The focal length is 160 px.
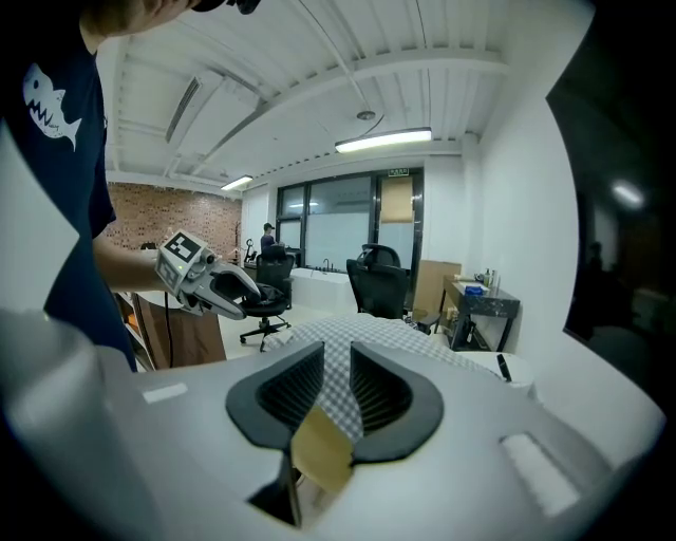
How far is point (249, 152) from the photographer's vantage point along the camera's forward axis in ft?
7.970

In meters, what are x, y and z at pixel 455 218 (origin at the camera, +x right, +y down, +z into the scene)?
(1.754, -0.713, 2.038)

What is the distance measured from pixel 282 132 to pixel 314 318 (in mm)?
2988

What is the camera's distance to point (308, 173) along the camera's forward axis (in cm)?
320.3

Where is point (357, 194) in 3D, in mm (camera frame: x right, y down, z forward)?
(372, -1435, 3073)

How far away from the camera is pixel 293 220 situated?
384.6 cm

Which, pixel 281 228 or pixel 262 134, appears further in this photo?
pixel 281 228

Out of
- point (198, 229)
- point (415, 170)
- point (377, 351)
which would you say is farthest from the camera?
point (198, 229)

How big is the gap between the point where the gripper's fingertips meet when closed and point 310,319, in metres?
2.444

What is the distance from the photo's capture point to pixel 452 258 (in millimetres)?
2118

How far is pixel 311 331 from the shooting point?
1.510ft

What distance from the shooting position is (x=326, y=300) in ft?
8.769

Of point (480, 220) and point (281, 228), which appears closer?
point (480, 220)

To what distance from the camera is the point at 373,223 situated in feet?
9.751

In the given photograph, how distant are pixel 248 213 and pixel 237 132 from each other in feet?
9.432

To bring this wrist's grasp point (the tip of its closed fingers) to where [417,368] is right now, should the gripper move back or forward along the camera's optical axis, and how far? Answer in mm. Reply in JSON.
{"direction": "back", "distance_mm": 39}

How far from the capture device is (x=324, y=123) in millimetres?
1818

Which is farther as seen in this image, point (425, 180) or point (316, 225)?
point (316, 225)

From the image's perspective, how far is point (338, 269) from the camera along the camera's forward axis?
3.381 meters

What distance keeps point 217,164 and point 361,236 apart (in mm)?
3490

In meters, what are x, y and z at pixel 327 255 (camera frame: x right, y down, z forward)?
(-0.246, -0.227, 3.465)

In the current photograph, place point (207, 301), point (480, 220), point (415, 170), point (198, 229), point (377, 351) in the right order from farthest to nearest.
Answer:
point (198, 229) > point (415, 170) > point (480, 220) > point (207, 301) > point (377, 351)

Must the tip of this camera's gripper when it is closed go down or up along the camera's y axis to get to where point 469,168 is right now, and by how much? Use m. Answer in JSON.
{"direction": "up", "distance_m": 1.399}

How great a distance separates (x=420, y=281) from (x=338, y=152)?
2785 mm

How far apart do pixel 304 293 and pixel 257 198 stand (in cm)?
310.4

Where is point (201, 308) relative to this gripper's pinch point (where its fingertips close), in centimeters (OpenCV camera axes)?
(-26.9, 3.2, 14.9)

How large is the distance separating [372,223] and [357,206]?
479 millimetres
